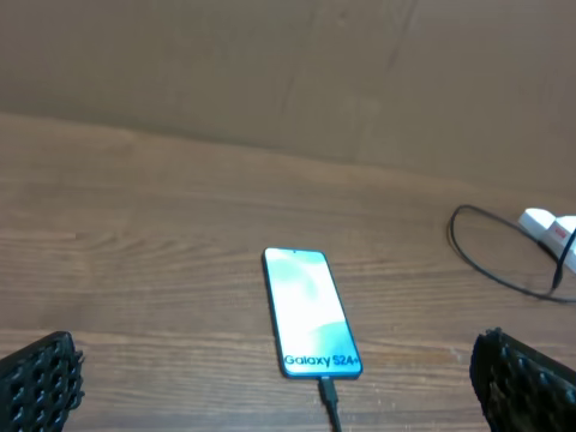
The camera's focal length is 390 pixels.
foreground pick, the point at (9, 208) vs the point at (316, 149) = the point at (9, 208)
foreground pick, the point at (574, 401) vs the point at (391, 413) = the point at (574, 401)
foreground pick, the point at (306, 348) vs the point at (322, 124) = the point at (306, 348)
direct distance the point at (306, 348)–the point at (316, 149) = 408 millimetres
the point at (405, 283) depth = 474 millimetres
